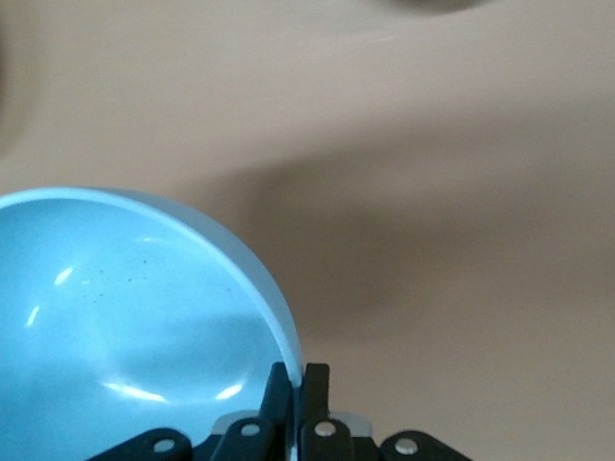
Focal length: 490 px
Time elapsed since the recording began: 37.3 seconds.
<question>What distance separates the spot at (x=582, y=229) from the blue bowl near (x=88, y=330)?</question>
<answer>30.4 centimeters</answer>
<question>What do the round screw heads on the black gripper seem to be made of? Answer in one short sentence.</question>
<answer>They seem to be made of metal.</answer>
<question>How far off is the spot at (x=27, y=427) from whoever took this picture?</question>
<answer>19.4 centimeters</answer>
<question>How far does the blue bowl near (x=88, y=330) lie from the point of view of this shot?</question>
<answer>20.3 centimeters</answer>
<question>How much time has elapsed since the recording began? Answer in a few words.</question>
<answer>37.3 seconds</answer>
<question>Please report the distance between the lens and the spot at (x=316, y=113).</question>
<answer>31.8 centimeters</answer>
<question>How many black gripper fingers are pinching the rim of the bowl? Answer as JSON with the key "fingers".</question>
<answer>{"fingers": 2}</answer>
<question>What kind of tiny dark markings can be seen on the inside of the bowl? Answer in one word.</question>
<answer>Specks</answer>
